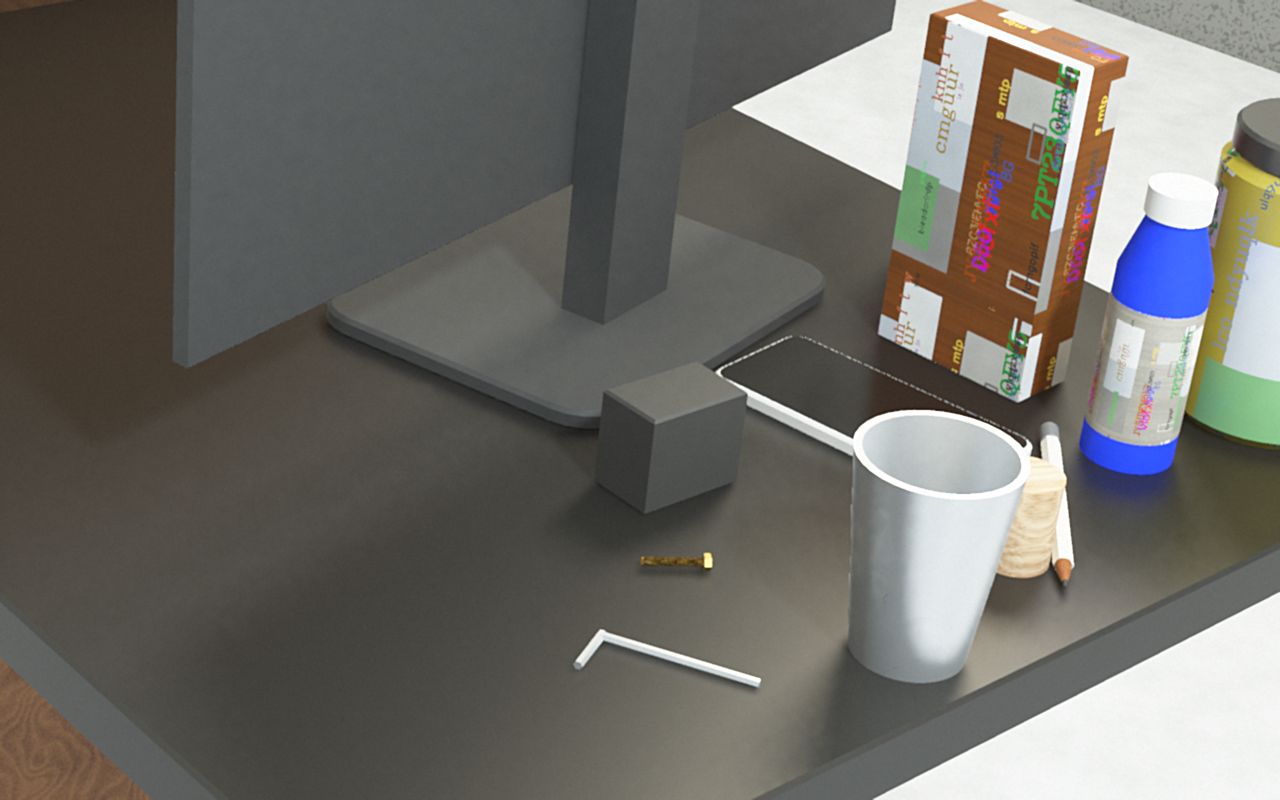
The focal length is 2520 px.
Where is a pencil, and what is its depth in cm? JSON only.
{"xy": [1062, 529], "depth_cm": 107.9}
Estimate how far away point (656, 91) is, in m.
1.170
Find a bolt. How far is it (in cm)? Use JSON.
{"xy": [679, 561], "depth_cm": 103.3}
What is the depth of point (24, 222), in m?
1.263
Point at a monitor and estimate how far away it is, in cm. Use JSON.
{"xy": [467, 141], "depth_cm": 110.0}
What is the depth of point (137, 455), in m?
1.073
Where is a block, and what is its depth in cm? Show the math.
Pixel: (670, 437)
Endpoints: (596, 461), (745, 413)
Span in the image = √((745 - 596)² + (461 - 413)²) = 157 px
Real span ≈ 6.7 cm
Distance = focal length × real span / span in the image = 2520 × 6.7 / 157 = 107.5 cm
